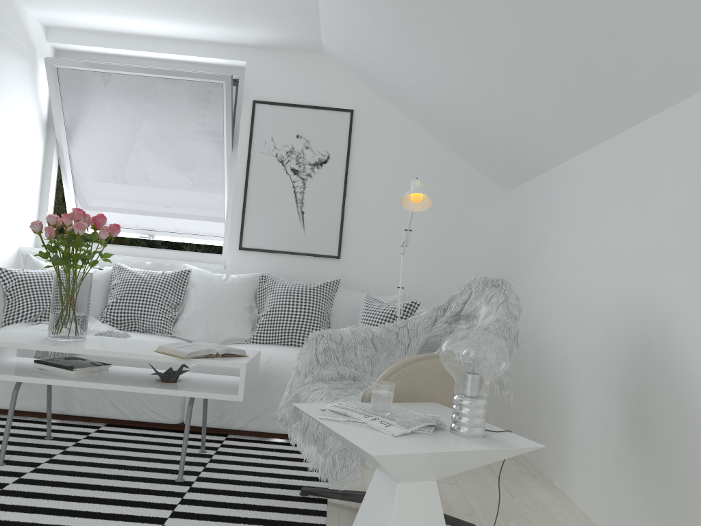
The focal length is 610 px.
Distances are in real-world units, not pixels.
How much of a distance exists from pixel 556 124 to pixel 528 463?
1783mm

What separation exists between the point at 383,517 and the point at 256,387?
5.60 feet

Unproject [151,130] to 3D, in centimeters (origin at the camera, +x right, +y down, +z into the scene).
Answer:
(-145, -97, 444)

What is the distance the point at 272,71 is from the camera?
435 centimetres

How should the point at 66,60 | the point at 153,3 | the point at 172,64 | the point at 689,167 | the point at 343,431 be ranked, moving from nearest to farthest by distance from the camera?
the point at 343,431, the point at 689,167, the point at 153,3, the point at 66,60, the point at 172,64

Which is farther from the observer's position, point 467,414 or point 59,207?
point 59,207

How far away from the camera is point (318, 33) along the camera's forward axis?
3990 mm

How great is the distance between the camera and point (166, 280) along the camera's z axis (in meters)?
3.85

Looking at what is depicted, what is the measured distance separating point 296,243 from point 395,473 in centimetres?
291

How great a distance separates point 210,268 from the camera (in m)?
4.30

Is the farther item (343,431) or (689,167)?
(689,167)

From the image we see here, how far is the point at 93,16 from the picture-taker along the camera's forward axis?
405 centimetres

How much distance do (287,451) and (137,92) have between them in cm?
275

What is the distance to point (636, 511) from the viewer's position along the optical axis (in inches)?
85.2

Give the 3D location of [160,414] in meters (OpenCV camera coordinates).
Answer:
(-1.00, 0.80, 3.21)

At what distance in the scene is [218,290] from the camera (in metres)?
3.81

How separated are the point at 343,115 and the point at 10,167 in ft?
7.43

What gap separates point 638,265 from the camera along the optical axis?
2.32m

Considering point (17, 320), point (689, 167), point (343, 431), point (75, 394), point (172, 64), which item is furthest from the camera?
point (172, 64)

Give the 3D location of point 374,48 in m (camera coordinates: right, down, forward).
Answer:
(0.14, -1.27, 3.59)

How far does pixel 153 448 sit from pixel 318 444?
1.17 metres

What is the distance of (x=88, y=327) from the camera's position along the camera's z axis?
3360 mm

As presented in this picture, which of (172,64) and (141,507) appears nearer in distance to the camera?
(141,507)
